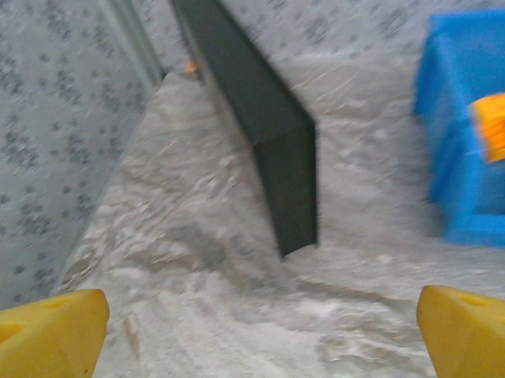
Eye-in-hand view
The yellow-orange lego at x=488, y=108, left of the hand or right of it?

Right.

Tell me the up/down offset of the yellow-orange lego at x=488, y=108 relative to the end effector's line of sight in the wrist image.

0.6 centimetres up.

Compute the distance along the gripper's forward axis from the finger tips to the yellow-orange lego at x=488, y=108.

About 28.2 centimetres.

